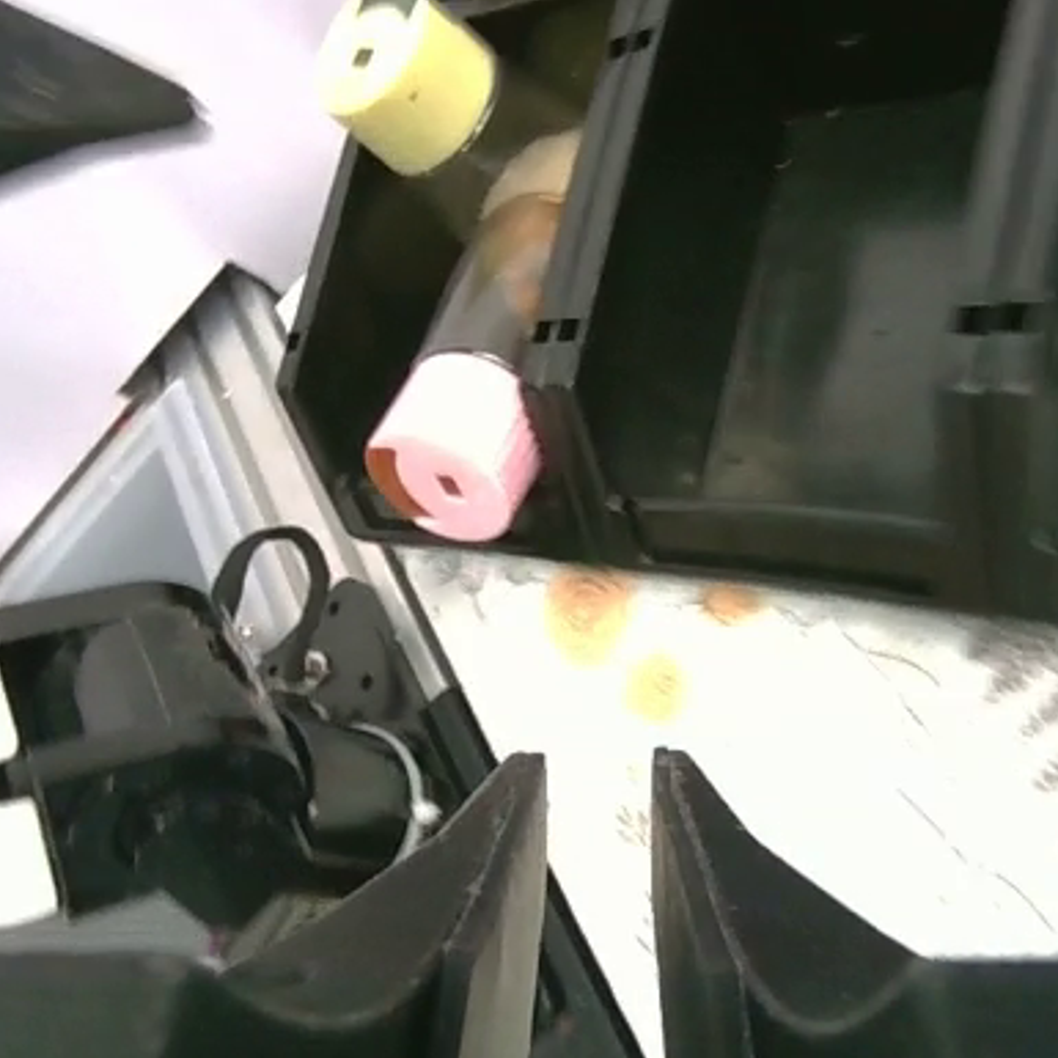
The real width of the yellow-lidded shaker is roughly 58 millimeters.
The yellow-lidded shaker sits 315 millimeters from the camera.
